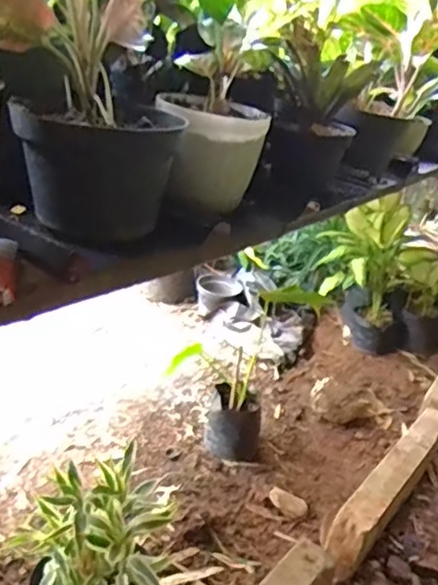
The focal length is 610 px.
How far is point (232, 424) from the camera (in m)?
1.560
